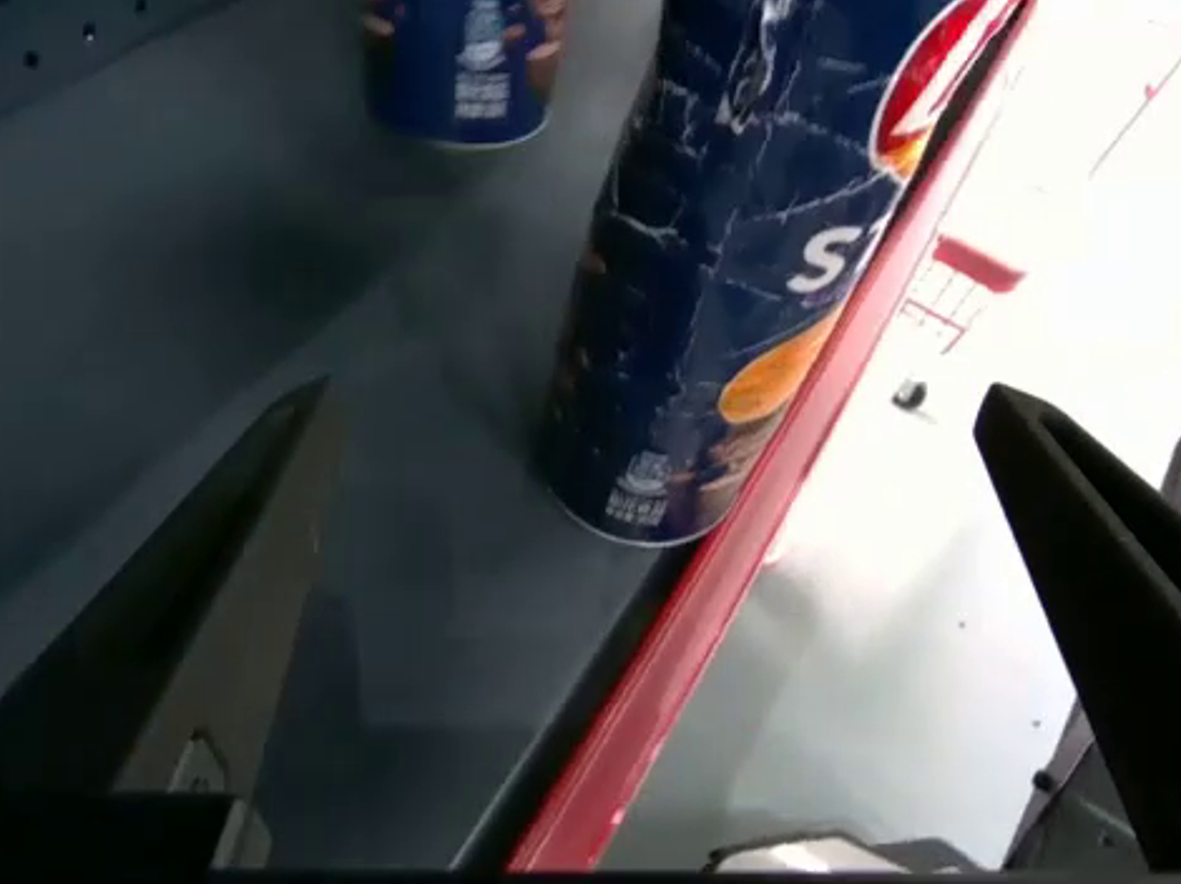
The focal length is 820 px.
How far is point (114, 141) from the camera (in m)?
0.308
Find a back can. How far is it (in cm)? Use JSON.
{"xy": [810, 66], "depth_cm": 13.4}
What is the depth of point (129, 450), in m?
0.240
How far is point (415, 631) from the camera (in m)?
0.224
